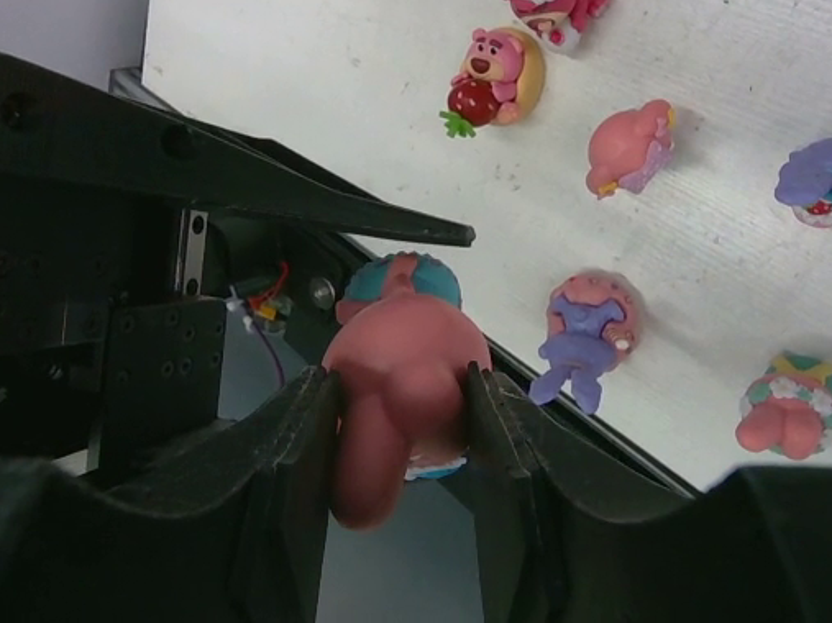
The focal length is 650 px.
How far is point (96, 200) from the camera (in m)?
0.14
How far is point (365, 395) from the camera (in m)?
0.14
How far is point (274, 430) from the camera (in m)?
0.11
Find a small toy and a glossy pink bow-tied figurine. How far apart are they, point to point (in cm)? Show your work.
Small toy: at (791, 405), depth ~ 31.5 cm
Glossy pink bow-tied figurine: at (404, 345), depth ~ 14.6 cm
Offset in the image plane ~ 20.1 cm
Depth offset = 31.5 - 14.6 = 16.9 cm
Distance = sqrt(offset in the image plane**2 + depth offset**2) = sqrt(20.1**2 + 16.9**2) = 26.3 cm
